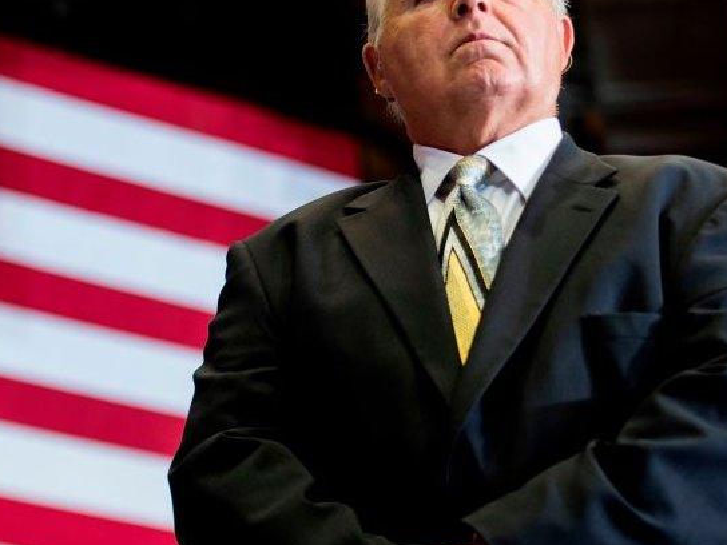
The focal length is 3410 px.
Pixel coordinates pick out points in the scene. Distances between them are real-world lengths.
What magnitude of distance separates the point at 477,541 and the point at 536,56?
72 cm

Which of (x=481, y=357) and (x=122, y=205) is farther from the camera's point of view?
(x=122, y=205)

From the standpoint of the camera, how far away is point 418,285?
10.3 feet

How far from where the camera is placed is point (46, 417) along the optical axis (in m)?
7.94

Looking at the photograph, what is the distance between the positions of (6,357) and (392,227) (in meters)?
4.72

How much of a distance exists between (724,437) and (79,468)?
5282mm

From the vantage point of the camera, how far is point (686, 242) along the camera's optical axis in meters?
3.04

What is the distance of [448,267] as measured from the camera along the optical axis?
319 centimetres

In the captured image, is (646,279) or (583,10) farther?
(583,10)

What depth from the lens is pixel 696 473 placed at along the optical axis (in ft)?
9.06

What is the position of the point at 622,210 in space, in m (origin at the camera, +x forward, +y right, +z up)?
(3.10, 0.24, 0.06)

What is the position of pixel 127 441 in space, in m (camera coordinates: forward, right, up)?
(8.13, -0.56, -0.40)

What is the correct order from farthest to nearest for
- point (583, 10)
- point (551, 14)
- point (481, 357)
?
point (583, 10), point (551, 14), point (481, 357)

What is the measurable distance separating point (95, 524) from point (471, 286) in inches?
191

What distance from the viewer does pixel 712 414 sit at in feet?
9.21

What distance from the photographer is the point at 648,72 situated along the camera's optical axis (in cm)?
1160

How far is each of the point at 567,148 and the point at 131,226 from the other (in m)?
5.17

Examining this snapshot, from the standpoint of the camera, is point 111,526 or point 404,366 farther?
point 111,526

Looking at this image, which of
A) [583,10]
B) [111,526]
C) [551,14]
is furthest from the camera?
[583,10]

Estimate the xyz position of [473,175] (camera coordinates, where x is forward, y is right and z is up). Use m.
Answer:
(3.26, 0.11, 0.09)

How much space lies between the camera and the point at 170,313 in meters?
8.44

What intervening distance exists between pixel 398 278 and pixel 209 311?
5.47 m

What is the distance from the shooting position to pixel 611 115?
11877mm
